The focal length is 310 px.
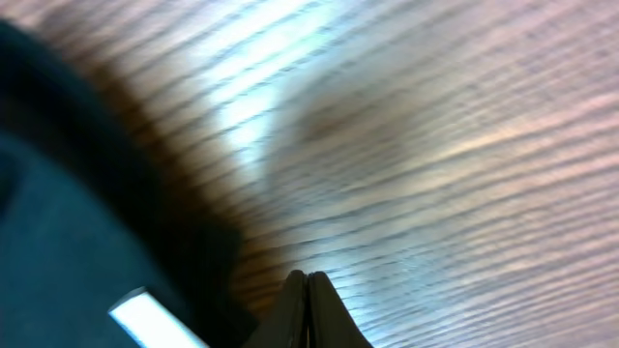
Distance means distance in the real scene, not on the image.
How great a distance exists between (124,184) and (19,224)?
55 millimetres

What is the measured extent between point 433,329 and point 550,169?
9.6cm

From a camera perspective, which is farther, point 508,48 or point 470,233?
point 470,233

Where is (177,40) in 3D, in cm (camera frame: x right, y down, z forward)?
(-5.5, -5.6, 13.2)

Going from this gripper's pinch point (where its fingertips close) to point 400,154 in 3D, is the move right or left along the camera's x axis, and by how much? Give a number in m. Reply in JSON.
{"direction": "right", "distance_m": 0.042}

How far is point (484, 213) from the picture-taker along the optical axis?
145 mm

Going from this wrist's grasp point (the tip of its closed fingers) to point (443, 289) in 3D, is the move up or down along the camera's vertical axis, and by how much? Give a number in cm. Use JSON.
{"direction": "down", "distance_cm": 2.4}

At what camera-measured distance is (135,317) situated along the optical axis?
0.114m

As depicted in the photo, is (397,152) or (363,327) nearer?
(397,152)

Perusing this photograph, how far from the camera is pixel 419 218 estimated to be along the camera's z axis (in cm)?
14.7

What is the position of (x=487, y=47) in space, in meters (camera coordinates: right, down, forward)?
(0.074, -0.051, 0.127)

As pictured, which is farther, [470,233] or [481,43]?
[470,233]

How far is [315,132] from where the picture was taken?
0.456 ft

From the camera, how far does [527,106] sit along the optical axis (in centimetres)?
13.2

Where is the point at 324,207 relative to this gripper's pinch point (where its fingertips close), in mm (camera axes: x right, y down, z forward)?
(9, -18, 53)

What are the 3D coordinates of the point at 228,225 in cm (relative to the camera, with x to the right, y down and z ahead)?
(-3.8, 2.6, 15.2)

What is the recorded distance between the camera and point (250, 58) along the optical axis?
13.2 centimetres

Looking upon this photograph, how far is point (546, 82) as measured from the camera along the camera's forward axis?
0.426ft

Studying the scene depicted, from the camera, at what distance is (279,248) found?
0.154m

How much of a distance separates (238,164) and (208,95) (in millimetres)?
33

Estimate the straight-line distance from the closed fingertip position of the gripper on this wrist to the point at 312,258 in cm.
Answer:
6.1

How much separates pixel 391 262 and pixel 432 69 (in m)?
0.091

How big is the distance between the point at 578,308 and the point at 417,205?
0.100 metres

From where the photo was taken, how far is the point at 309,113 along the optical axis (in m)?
0.137

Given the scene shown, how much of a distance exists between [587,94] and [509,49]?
0.128 feet
